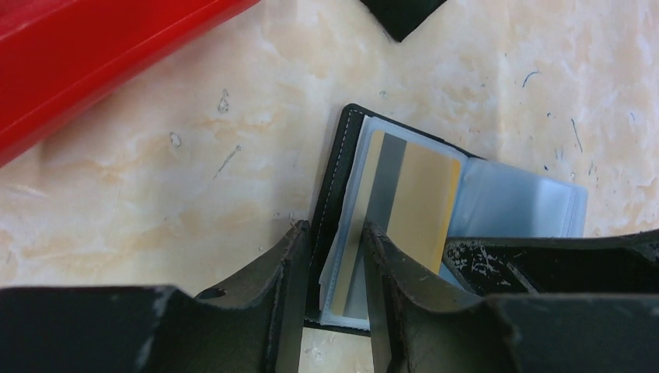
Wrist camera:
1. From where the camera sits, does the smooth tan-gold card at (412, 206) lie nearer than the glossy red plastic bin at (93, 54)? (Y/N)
N
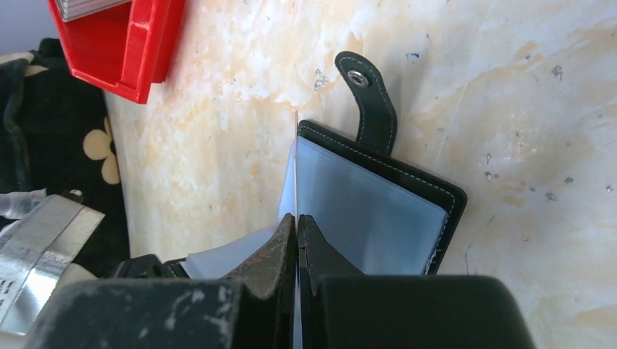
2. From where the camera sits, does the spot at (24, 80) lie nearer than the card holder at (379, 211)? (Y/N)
N
